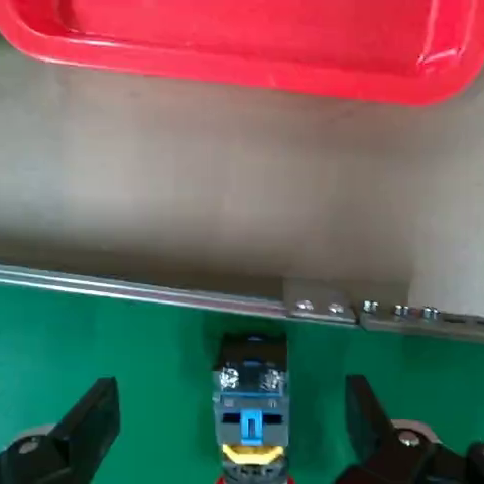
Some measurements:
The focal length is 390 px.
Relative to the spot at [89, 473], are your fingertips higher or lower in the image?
The fingertips are higher in the image.
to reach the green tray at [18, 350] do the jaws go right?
No
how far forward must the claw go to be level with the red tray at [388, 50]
8.5 centimeters or so.
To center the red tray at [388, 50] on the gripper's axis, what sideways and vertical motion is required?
It's 8.4 centimeters to the right and 15.6 centimeters up.
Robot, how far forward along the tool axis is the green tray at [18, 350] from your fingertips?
I'd say 3.6 centimeters.
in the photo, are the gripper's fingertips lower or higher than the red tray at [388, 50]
In the photo, the gripper's fingertips appear lower than the red tray at [388, 50].
